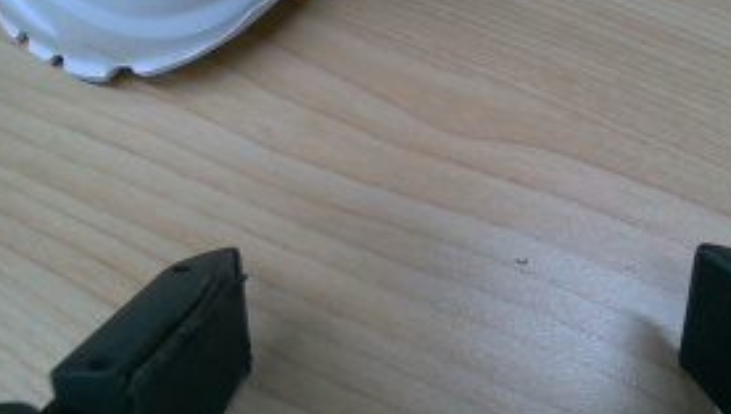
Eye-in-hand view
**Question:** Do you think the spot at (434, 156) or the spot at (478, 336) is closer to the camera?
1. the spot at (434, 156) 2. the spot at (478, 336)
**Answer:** 2

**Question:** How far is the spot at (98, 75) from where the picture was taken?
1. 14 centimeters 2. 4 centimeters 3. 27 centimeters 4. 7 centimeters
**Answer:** 1

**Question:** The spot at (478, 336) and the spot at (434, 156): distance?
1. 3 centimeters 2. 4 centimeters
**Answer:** 2

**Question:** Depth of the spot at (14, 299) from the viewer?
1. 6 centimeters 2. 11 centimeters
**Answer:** 2

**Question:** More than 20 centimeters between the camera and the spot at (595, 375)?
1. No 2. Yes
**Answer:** 1

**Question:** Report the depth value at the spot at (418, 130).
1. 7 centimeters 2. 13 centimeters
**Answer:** 2

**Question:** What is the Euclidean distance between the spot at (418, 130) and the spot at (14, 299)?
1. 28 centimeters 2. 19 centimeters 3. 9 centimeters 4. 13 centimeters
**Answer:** 3

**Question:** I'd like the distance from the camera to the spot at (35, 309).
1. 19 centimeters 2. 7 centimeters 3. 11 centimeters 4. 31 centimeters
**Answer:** 3

